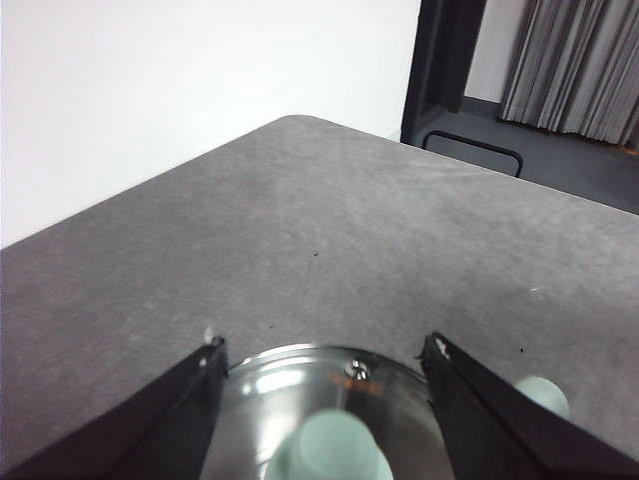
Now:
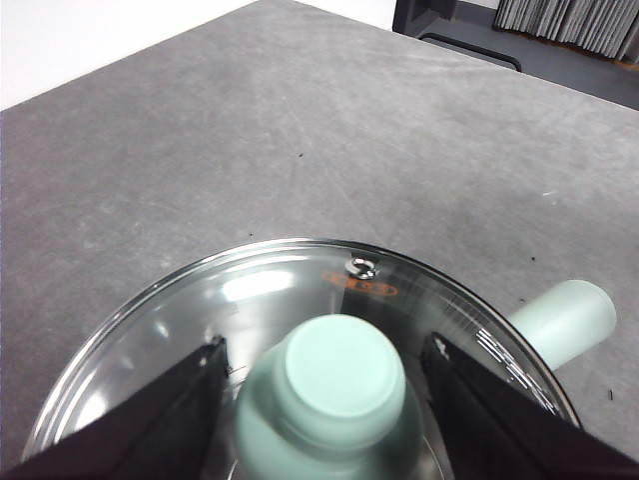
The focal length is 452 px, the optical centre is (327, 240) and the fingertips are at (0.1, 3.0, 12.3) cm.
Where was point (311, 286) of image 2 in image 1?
[320, 383]
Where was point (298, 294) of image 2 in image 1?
[309, 389]
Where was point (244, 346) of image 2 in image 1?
[269, 430]
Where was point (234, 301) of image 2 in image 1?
[263, 393]
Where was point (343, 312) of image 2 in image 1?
[345, 403]
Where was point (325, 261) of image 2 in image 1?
[331, 363]
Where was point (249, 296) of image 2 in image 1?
[274, 389]
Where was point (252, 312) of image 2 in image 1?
[273, 403]
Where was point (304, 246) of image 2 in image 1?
[314, 351]
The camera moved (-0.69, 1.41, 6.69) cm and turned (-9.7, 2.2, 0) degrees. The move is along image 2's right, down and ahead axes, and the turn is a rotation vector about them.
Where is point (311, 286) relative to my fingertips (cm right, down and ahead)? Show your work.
Same point in image 1: (320, 383)
Lens distortion: small, but the point shifts too little to triangulate reliably
Depth by eye: about 18.7 cm
Right of the camera = (x - centre x) * depth / focal length = (311 - 327) * 18.7 / 452 = -0.7 cm
Down from the camera = (y - centre y) * depth / focal length = (286 - 240) * 18.7 / 452 = 1.9 cm
Offset = (right, down, depth) - fingertips = (-0.7, 1.9, 18.7) - (0.1, 3.0, 12.3) = (-0.8, -1.1, 6.4) cm
If I closed now, would that point be between the fingertips? no
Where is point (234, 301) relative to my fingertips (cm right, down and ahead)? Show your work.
Same point in image 1: (263, 393)
Lens distortion: small, but the point shifts too little to triangulate reliably
Depth by eye: about 17.6 cm
Right of the camera = (x - centre x) * depth / focal length = (234 - 327) * 17.6 / 452 = -3.6 cm
Down from the camera = (y - centre y) * depth / focal length = (301 - 240) * 17.6 / 452 = 2.4 cm
Offset = (right, down, depth) - fingertips = (-3.6, 2.4, 17.6) - (0.1, 3.0, 12.3) = (-3.7, -0.6, 5.3) cm
If I closed now, would that point be between the fingertips? no
